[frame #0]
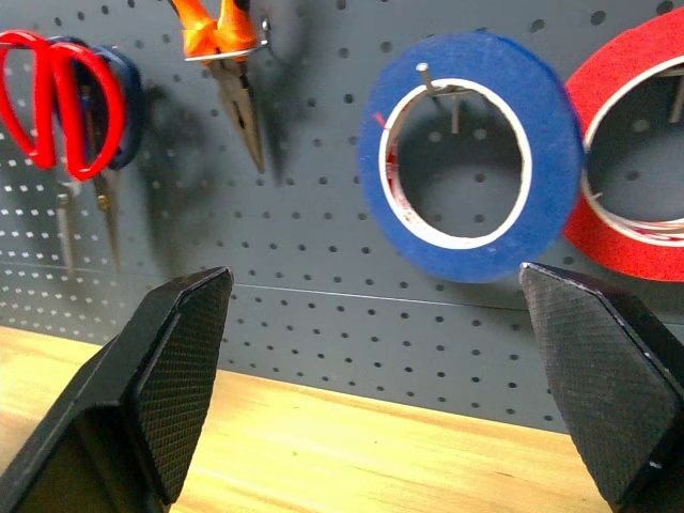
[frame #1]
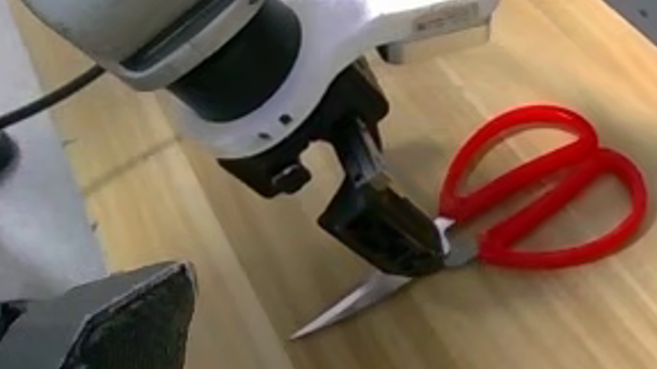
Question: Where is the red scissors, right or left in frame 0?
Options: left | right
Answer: left

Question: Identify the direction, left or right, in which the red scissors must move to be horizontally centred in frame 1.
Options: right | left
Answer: left

